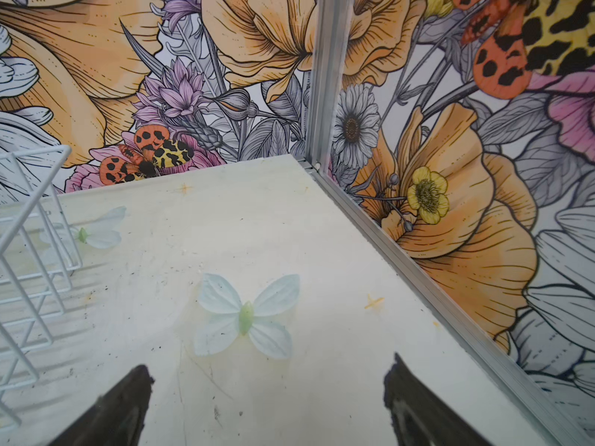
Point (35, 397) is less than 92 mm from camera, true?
no
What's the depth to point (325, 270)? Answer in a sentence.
Point (325, 270) lies at roughly 276 mm from the camera.
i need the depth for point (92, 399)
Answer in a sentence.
From the lens, point (92, 399) is about 163 mm away.
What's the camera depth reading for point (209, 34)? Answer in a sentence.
Point (209, 34) lies at roughly 350 mm from the camera.
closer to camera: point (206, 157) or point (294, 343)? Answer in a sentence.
Comparing point (206, 157) and point (294, 343), the smaller distance from the camera belongs to point (294, 343).
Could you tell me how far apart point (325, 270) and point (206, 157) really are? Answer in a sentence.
The distance of point (325, 270) from point (206, 157) is about 304 mm.
